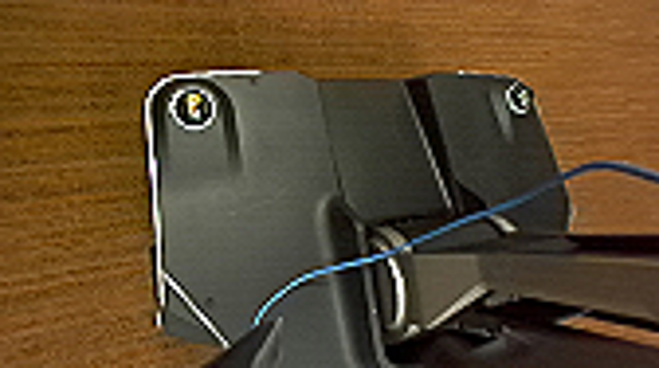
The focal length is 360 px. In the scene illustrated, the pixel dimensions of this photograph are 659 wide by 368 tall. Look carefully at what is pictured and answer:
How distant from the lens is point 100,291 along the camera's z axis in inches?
24.68

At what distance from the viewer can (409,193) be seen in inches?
21.56

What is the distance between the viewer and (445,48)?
34.45 inches

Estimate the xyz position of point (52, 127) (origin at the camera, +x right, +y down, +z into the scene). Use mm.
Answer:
(-496, -103, 639)

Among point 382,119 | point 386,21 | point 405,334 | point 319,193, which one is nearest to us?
point 405,334

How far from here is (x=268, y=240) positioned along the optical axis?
42.7 centimetres

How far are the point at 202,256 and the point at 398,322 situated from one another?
0.23m

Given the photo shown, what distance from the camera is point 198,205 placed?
0.42m

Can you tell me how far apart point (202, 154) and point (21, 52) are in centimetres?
49.2

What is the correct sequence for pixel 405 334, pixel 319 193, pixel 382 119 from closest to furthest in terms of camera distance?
pixel 405 334 < pixel 319 193 < pixel 382 119

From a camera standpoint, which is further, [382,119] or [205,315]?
[382,119]

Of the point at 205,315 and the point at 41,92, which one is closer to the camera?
the point at 205,315

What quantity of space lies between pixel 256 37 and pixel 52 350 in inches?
27.84

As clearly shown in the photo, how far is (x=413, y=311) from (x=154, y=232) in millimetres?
294

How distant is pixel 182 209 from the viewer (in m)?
0.41

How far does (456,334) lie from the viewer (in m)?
0.40

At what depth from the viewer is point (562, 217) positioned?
1.992 ft

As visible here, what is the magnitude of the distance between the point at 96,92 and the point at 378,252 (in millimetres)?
615

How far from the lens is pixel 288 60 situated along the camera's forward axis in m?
0.79

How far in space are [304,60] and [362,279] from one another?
0.54 m

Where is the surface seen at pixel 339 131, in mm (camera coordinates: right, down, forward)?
(15, -81, 545)

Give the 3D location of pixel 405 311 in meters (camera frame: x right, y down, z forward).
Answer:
(0.080, 0.134, 0.376)
